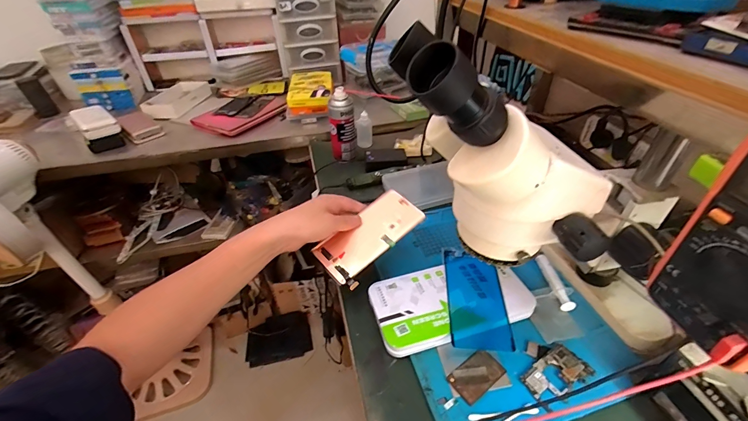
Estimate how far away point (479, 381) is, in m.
0.378
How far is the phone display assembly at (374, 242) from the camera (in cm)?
47.8
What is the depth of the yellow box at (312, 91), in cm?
86.9
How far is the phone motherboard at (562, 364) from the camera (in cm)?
37.7
